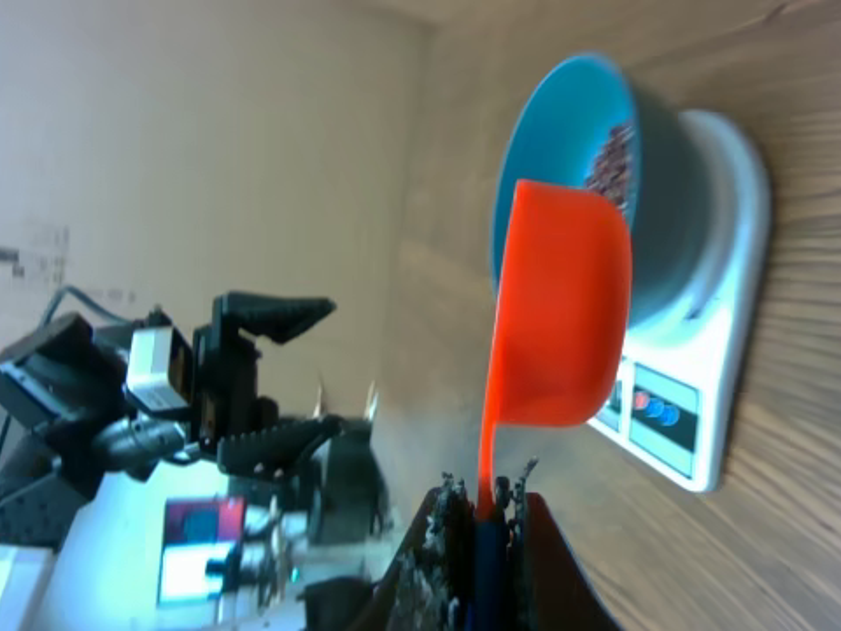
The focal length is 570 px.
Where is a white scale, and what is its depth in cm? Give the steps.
Pixel: (663, 418)
Edges: (649, 465), (746, 139)
Size in pixels = √((746 − 649)² + (465 − 139)²) = 340 px
Actual size ≈ 20.2 cm
Depth = focal length × actual size ÷ size in pixels = 570 × 20.2 ÷ 340 = 33.9 cm
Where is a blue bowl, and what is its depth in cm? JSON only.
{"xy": [586, 99], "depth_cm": 35.7}
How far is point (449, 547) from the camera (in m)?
0.072
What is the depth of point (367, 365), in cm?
115.9
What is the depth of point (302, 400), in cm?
113.1
